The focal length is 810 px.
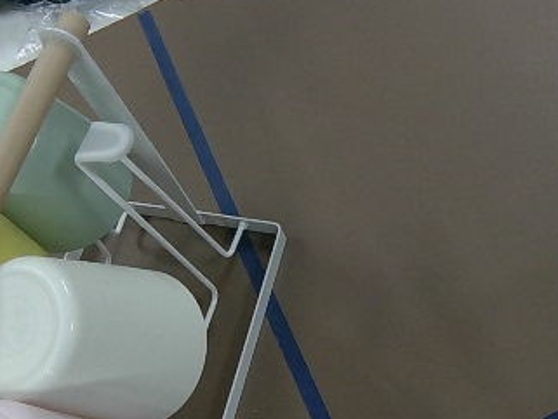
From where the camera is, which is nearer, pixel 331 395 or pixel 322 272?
pixel 331 395

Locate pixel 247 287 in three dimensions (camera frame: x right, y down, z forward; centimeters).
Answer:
(-1.8, 4.7, 48.5)

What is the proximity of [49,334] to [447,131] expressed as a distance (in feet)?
0.94

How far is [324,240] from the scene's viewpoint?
19.25 inches

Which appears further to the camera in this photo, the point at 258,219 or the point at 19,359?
the point at 258,219

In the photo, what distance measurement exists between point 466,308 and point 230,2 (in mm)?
293

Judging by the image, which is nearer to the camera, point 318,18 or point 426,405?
point 426,405

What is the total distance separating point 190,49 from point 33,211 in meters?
0.24

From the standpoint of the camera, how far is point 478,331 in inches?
17.24

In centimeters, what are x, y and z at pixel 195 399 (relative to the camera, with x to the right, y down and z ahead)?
(-4.7, 10.7, 45.9)

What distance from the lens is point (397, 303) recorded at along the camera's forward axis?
0.46 m

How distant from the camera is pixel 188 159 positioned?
54.3cm

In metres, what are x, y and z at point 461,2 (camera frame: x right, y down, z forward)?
(0.125, -0.141, 0.552)

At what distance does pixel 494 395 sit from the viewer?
0.42 meters

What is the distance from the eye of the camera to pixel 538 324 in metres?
0.43

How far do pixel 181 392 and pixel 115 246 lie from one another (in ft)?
0.60

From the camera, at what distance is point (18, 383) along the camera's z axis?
31.2cm

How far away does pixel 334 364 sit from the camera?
0.45 m

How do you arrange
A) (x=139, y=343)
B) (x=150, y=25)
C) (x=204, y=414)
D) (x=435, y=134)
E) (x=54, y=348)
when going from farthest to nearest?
(x=150, y=25) > (x=435, y=134) > (x=204, y=414) > (x=139, y=343) > (x=54, y=348)

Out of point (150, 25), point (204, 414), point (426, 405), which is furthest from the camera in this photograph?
point (150, 25)

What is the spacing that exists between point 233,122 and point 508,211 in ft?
0.63

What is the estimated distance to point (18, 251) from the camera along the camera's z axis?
1.220 ft

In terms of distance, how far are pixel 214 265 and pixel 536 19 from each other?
26.5cm
